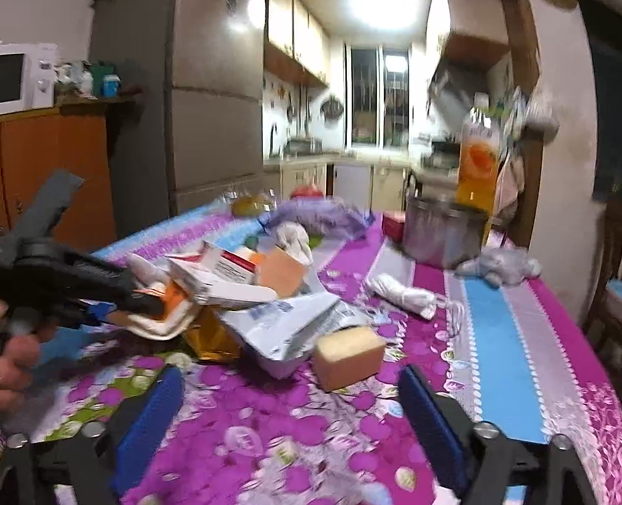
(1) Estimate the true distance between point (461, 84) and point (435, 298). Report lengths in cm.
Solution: 217.5 cm
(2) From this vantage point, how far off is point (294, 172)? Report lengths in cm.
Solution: 194.5 cm
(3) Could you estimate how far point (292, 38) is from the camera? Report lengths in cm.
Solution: 193.6 cm
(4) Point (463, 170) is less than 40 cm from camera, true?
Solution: No
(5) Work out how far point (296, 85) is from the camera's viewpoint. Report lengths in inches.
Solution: 119.4 in
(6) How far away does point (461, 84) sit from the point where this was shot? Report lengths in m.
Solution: 1.758 m
